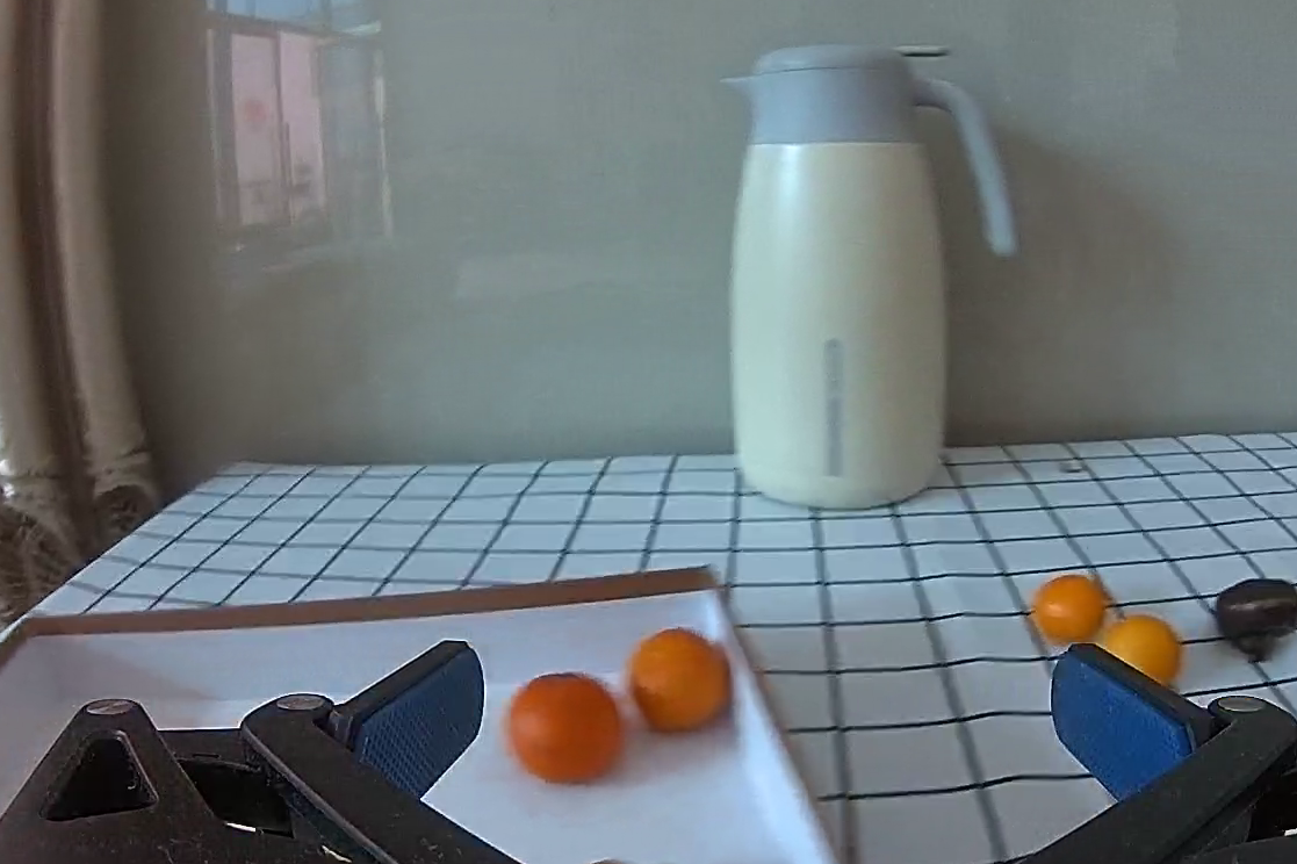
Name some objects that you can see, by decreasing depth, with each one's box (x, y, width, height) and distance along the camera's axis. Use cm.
white thermos jug: [728, 45, 287, 462], 48.1 cm
orange fruit: [1031, 575, 78, 71], 36.0 cm
orange fruit: [1098, 615, 84, 70], 31.6 cm
orange fruit: [628, 628, 102, 104], 30.6 cm
orange fruit: [505, 674, 119, 109], 28.0 cm

